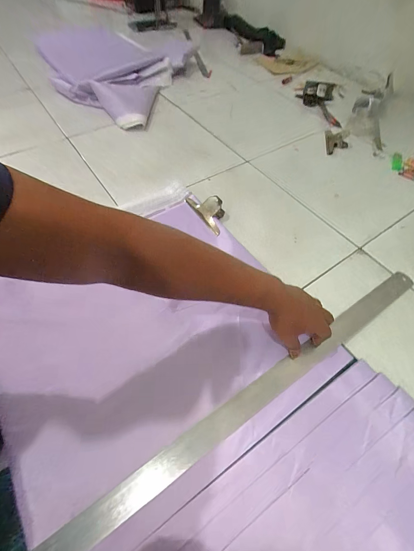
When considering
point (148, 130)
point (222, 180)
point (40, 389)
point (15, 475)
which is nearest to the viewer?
point (15, 475)

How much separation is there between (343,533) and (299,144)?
0.906 meters

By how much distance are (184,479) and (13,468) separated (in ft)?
0.740

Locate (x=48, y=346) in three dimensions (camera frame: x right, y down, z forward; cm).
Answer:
(-25.5, 11.4, 41.2)

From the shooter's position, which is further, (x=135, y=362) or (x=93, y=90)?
(x=93, y=90)

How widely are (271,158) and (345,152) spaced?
0.229 metres

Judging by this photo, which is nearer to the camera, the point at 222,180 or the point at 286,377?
the point at 286,377

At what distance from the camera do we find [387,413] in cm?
38.1

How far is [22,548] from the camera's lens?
30.5 centimetres

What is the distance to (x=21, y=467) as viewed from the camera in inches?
13.27

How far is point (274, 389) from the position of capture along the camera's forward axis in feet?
1.333

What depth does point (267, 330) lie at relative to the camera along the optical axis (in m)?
0.463

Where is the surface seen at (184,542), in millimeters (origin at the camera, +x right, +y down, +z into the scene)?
(-27, 321, 307)

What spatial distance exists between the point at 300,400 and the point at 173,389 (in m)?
0.199

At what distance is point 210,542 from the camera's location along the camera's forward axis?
30.7cm

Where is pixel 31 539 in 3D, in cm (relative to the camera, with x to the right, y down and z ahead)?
(-21.1, 31.8, 30.8)

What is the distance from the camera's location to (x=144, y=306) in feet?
1.463

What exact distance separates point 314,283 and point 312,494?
1.127ft

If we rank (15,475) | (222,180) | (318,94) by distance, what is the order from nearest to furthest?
(15,475) → (222,180) → (318,94)

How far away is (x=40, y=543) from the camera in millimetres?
307

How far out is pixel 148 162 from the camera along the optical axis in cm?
75.0

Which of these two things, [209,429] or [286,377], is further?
[286,377]

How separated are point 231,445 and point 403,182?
795 mm
